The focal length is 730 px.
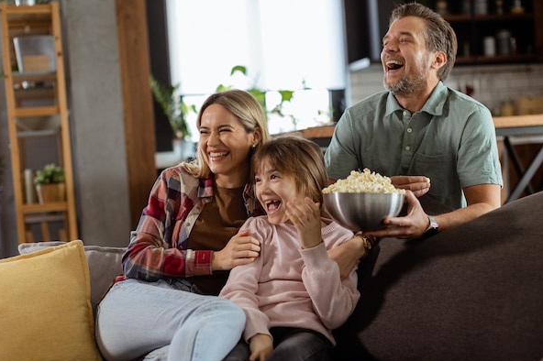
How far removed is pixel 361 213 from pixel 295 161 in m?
0.37

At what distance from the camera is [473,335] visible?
5.76 feet

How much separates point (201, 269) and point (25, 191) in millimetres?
3182

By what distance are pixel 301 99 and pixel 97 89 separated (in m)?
2.54

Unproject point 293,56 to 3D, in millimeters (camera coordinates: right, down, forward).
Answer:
(210, -1211, 7083)

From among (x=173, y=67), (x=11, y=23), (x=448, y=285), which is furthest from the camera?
(x=173, y=67)

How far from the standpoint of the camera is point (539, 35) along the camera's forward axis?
23.2 ft

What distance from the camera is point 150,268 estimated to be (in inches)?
80.4

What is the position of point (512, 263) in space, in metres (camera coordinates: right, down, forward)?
(0.59, 0.20, 1.78)

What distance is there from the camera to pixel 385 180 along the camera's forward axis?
1.77m

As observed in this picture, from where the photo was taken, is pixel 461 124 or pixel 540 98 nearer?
pixel 461 124

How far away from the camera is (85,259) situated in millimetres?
2120

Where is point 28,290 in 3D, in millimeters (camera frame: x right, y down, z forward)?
(-665, 303, 1988)

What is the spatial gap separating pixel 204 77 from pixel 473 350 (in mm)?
5394

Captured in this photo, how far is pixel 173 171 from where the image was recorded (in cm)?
223

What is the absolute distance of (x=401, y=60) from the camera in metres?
2.57

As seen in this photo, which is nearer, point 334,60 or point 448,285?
point 448,285

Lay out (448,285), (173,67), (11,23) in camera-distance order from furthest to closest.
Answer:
(173,67), (11,23), (448,285)

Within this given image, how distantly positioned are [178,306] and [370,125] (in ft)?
3.57

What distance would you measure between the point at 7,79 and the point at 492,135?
3441mm

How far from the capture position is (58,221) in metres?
5.49

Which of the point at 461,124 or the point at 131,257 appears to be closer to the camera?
the point at 131,257

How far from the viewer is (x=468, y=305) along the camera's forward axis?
5.86ft
